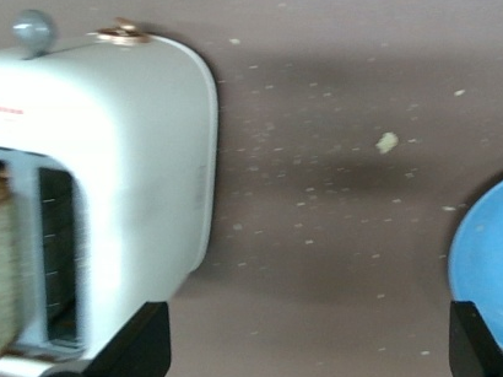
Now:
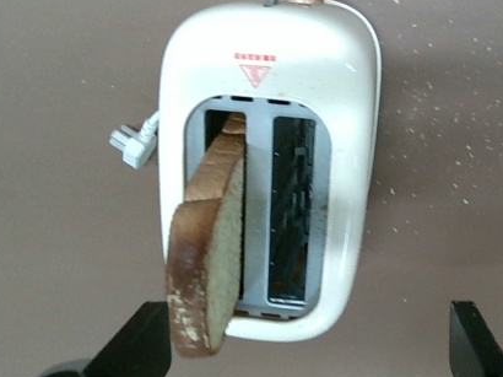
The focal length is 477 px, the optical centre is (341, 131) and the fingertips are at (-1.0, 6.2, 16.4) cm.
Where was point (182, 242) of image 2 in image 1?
out of view
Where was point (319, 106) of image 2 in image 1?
[71, 160]
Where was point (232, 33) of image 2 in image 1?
out of view
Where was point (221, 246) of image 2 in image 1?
out of view
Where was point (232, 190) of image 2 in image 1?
out of view
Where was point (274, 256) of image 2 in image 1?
[58, 297]
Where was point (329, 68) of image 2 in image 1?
[79, 123]
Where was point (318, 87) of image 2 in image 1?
[68, 142]
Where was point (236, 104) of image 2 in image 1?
out of view
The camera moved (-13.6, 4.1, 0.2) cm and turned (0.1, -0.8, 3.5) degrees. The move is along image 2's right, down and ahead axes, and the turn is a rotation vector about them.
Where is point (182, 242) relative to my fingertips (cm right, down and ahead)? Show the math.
Match in image 1: out of view, so can't triangulate
Depth by eye ≈ 22.5 cm
Right of the camera = (x - centre x) × depth / focal length = (182 - 341) × 22.5 / 477 = -7.5 cm
Down from the camera = (y - centre y) × depth / focal length = (242 - 131) × 22.5 / 477 = 5.2 cm
Offset = (right, down, depth) - fingertips = (-7.5, 5.2, 22.5) - (-1.0, 6.2, 16.4) = (-6.5, -1.0, 6.1) cm
Between the fingers? no
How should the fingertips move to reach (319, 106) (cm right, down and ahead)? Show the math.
Match in image 1: (71, 160)
Lens distortion: small
With the camera's turn undone = (71, 160) rotated by (-0.1, 0.8, -3.5) degrees = (82, 177)
Disparity in x = 82 - 319 = -237 px
Pixels from centre = 82 - 341 = -259 px
Depth = (focal length × move right - pixels from centre × move ahead) / disparity = (477 × (-13.6) - (-259) × 0.2) / (-237) = (-6487.2 - (-51.8)) / (-237) = -6435.4 / (-237) = 27.2 cm
Right of the camera = (x - centre x) × depth / focal length = (319 - 341) × 27.2 / 477 = -1.3 cm
Down from the camera = (y - centre y) × depth / focal length = (106 - 131) × 27.2 / 477 = -1.4 cm
Offset = (right, down, depth) - fingertips = (-1.3, -1.4, 27.2) - (-1.0, 6.2, 16.4) = (-0.3, -7.6, 10.8) cm
Between the fingers? no
